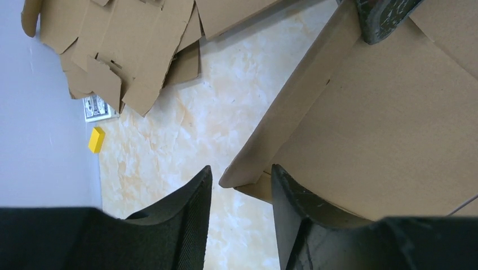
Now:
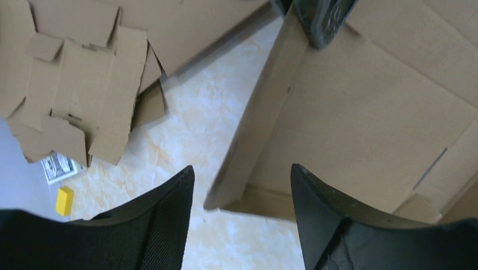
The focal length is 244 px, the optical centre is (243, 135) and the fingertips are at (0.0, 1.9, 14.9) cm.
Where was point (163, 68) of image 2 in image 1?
[204, 31]
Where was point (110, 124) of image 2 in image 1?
[145, 76]
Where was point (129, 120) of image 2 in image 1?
[163, 77]
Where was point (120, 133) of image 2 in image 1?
[152, 87]
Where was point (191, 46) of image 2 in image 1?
[234, 13]
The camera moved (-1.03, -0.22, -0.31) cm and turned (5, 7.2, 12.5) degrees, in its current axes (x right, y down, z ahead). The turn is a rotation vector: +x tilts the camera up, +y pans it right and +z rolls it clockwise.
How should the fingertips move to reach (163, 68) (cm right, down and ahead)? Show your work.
In image 1: (204, 31)
Lens distortion: small
Without the rotation = (204, 31) rotated by (-5, -7.2, -12.5) degrees = (154, 66)
Shift in x = 154 − 163 = -9 px, too small to triangulate
Estimated depth ≈ 30.5 cm
Right of the camera = (x − centre x) × depth / focal length = (163 − 243) × 30.5 / 244 = -10.0 cm
Down from the camera = (y − centre y) × depth / focal length = (68 − 135) × 30.5 / 244 = -8.4 cm
From the fingertips = (right, down, depth) − fingertips = (-10.0, -8.4, 30.5) − (0.0, 1.9, 14.9) = (-10.0, -10.3, 15.6) cm
Would closing now pinch that exact spot? no
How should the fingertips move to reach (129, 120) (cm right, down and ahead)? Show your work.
In image 1: (163, 77)
Lens distortion: small
Without the rotation = (163, 77) rotated by (-5, -7.2, -12.5) degrees = (120, 119)
Shift in x = 120 − 129 = -9 px, too small to triangulate
Estimated depth ≈ 32.4 cm
Right of the camera = (x − centre x) × depth / focal length = (129 − 243) × 32.4 / 244 = -15.1 cm
Down from the camera = (y − centre y) × depth / focal length = (120 − 135) × 32.4 / 244 = -2.0 cm
From the fingertips = (right, down, depth) − fingertips = (-15.1, -2.0, 32.4) − (0.0, 1.9, 14.9) = (-15.1, -3.9, 17.5) cm
Would closing now pinch that exact spot? no
